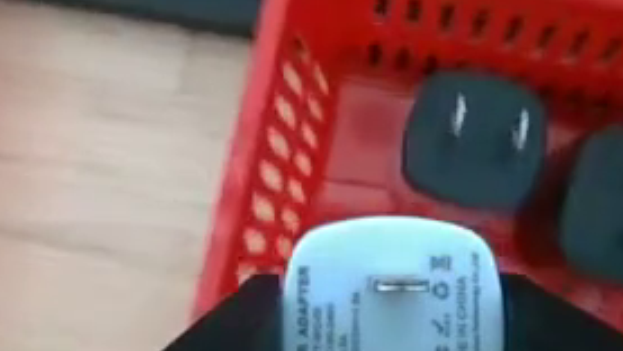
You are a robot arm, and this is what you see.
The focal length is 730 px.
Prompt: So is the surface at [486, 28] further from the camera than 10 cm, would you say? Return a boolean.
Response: True

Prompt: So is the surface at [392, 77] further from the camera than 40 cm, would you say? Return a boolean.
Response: False

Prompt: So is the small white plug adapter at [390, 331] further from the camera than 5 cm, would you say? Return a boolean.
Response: True

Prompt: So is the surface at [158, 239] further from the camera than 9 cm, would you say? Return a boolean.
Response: True

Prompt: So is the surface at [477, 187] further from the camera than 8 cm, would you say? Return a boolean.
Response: True

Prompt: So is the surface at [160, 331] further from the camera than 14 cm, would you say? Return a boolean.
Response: True

